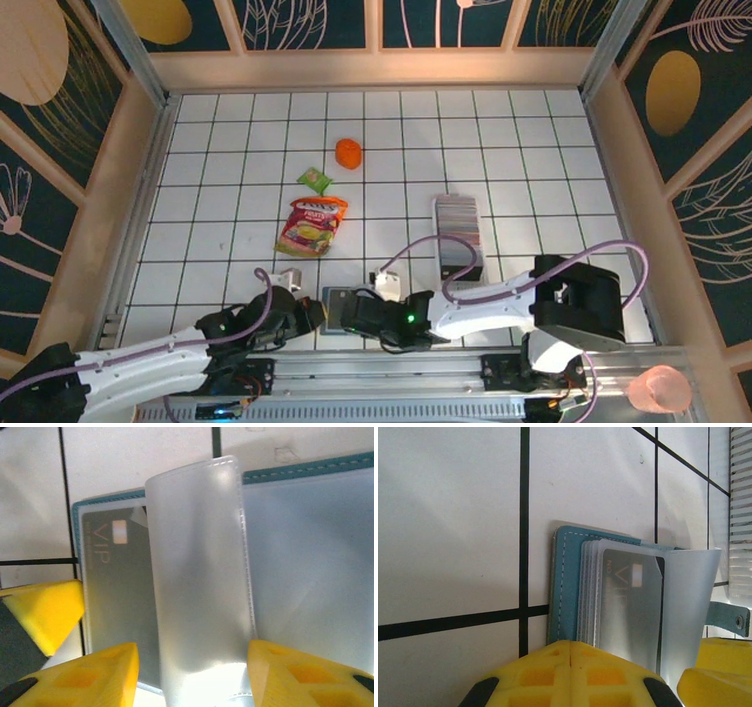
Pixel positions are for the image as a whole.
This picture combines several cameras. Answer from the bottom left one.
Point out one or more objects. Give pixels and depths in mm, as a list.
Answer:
- lifted sleeve (198, 562): 86 mm

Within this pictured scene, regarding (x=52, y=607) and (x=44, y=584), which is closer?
(x=52, y=607)

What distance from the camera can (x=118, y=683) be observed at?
72mm

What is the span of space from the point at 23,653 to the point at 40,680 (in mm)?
53

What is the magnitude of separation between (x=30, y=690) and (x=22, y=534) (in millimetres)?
150

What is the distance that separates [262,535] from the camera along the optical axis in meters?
0.084

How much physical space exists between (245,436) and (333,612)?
0.242ft

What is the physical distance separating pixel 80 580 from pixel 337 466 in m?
0.141

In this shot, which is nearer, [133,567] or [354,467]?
[354,467]

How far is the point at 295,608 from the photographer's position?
0.269 feet

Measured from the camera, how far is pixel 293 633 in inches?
3.28

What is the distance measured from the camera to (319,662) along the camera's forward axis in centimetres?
6.9

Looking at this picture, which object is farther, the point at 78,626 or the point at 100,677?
the point at 78,626

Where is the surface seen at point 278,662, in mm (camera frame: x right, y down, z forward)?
(28, 29, 71)

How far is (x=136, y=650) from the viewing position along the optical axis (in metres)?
0.092

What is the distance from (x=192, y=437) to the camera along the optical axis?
0.102 m

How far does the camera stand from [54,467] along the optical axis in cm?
14.6

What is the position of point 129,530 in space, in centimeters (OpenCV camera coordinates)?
(-2.7, -1.8, 10.9)
